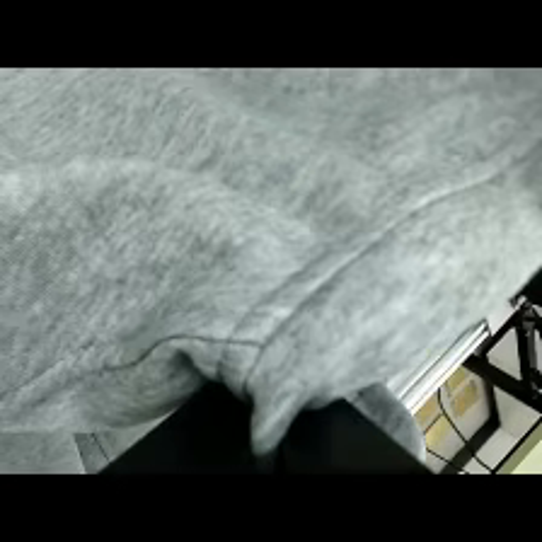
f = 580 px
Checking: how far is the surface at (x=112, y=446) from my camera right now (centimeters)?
35.2 cm

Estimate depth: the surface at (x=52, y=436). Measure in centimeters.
31.4 cm

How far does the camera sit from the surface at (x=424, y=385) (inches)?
22.5 in

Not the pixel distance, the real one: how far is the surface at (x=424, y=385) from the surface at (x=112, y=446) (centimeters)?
33.5 cm

